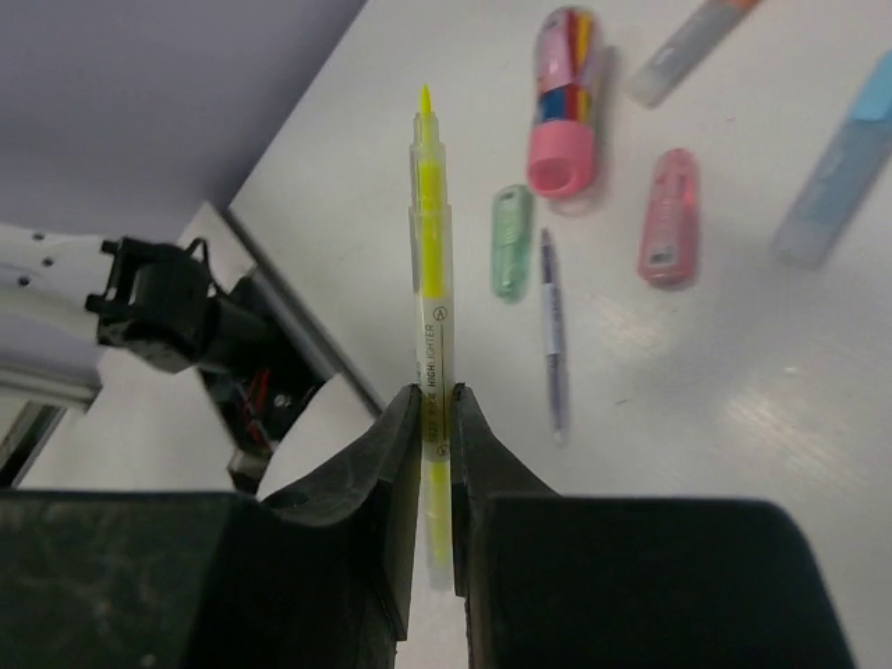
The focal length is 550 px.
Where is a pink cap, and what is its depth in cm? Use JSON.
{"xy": [562, 145], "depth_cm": 33.9}
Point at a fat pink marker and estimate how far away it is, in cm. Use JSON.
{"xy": [671, 240], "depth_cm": 30.1}
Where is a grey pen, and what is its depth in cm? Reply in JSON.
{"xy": [552, 307], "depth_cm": 34.2}
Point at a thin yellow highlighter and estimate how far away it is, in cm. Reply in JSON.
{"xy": [428, 215], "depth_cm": 12.6}
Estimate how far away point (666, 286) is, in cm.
30.7
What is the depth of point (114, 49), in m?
0.570
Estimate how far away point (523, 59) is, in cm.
44.4
